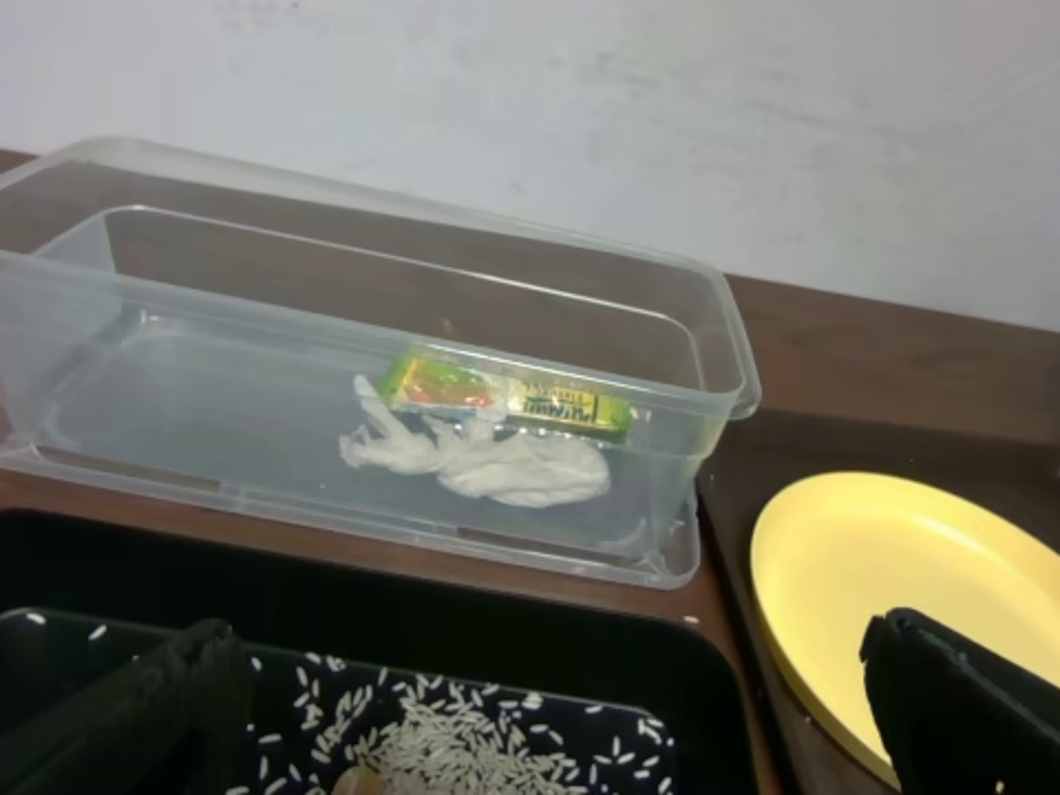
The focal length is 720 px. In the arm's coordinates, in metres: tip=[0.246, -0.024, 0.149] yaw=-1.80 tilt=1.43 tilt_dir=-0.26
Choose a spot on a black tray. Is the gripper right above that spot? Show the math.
Black tray: at (3, 564)
Going straight down, the gripper lands: below the picture
Error right in the picture ≈ -0.155 m
Error up in the picture ≈ 0.102 m
Picture right, in the arm's axes = (cos(yaw), sin(yaw)) = (cos(-1.80), sin(-1.80)) = (-0.227, -0.974)
Picture up, in the arm's axes = (-sin(yaw), cos(yaw)) = (0.974, -0.227)
Move = error right × picture right + error up × picture up = -0.155 × (-0.227, -0.974) + 0.102 × (0.974, -0.227) = (0.135, 0.128) m
New position = tip + move = (0.246, -0.024) + (0.135, 0.128) = (0.381, 0.104) m
Distance to move = √(0.135² + 0.128²) = 0.186 m
Lined up (within 0.02 m)? 0.186 ≥ 0.02, so no
